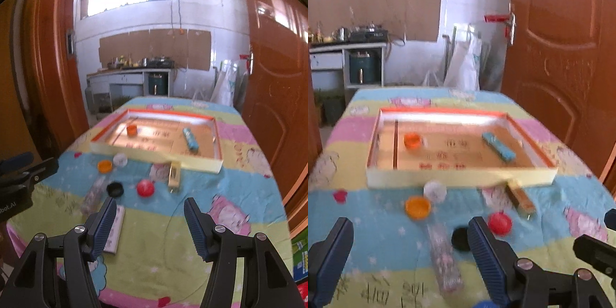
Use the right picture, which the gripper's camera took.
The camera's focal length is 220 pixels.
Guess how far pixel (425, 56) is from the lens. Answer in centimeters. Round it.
206 centimeters

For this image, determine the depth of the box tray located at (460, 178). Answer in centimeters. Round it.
30 centimeters

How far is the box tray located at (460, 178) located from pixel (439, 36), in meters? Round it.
2.14 meters

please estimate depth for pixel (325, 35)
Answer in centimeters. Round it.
164 centimeters

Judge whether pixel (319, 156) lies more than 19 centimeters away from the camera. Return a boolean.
true

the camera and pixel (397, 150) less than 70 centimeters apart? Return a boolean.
true

